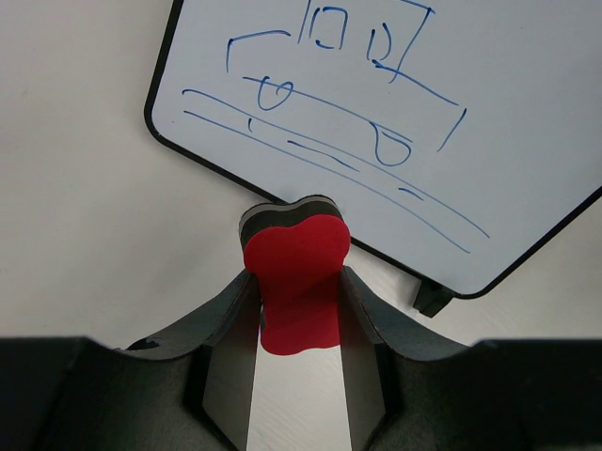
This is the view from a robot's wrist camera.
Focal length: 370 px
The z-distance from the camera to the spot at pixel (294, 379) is 29.9 cm.
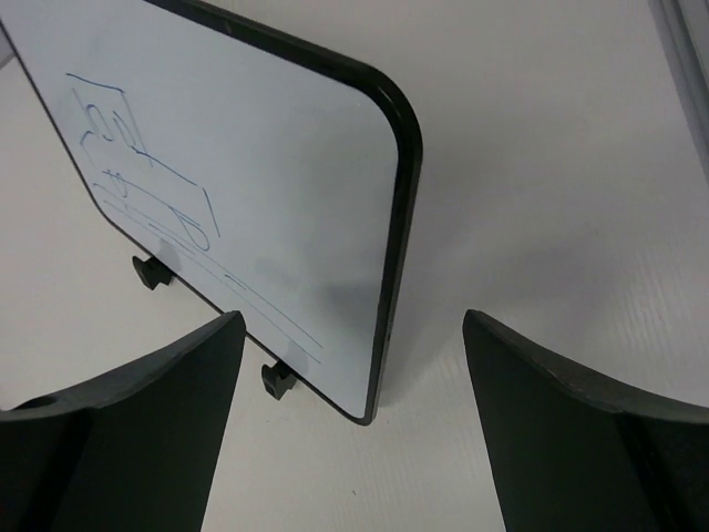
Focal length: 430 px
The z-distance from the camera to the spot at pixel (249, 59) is 13.3 cm.
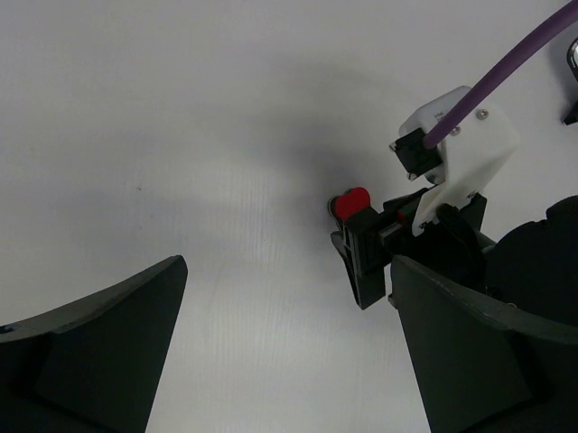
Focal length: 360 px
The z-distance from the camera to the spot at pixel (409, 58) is 36.1 cm.
